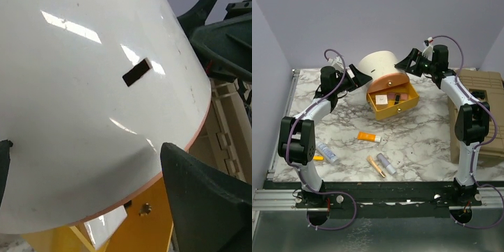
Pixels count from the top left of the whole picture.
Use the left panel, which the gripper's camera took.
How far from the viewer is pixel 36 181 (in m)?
0.15

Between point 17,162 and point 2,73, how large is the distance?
4.9 cm

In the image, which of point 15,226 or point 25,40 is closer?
point 25,40

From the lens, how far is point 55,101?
0.14 metres

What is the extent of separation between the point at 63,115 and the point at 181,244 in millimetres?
81

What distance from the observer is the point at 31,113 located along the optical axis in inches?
5.36

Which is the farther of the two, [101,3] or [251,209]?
[101,3]

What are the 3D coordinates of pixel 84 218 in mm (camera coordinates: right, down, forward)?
(-24, 54, 160)

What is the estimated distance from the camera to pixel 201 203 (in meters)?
0.10

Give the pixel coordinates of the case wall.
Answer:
(25, 83)

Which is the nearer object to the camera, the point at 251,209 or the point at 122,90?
the point at 251,209

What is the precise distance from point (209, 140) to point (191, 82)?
369 millimetres

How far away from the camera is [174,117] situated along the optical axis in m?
0.17

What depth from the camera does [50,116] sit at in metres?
0.14

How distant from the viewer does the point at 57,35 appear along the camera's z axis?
0.13 m

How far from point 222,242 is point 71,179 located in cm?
9.1

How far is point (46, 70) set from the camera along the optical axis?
13.1 centimetres

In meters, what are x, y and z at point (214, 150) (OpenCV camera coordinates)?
(0.162, 0.044, 0.524)
